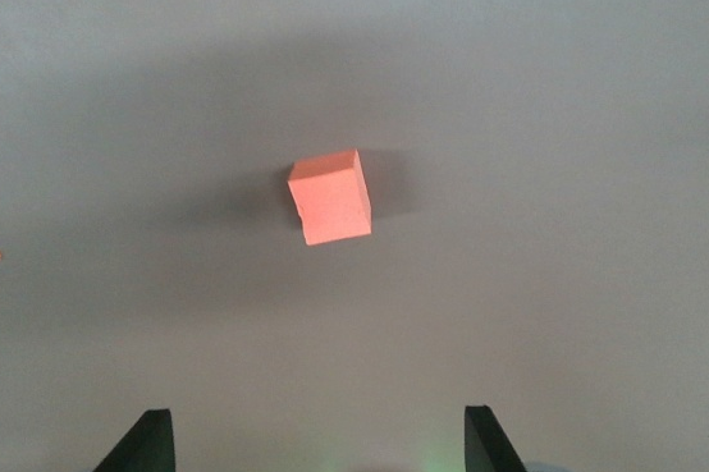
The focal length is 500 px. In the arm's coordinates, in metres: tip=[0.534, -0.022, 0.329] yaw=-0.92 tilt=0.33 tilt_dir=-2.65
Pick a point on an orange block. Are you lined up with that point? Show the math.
Orange block: at (328, 187)
Going straight down, the gripper lands at: (355, 154)
Error right in the picture ≈ -0.022 m
Error up in the picture ≈ -0.020 m
Picture right, in the arm's axes = (cos(yaw), sin(yaw)) = (cos(-0.92), sin(-0.92)) = (0.606, -0.796)
Picture up, in the arm's axes = (-sin(yaw), cos(yaw)) = (0.796, 0.606)
Move = error right × picture right + error up × picture up = -0.022 × (0.606, -0.796) + (-0.020) × (0.796, 0.606) = (-0.029, 0.005) m
New position = tip + move = (0.534, -0.022) + (-0.029, 0.005) = (0.505, -0.017) m
Length of the move = √((-0.029)² + 0.005²) = 0.029 m
Lined up (within 0.02 m)? 0.029 ≥ 0.02, so no
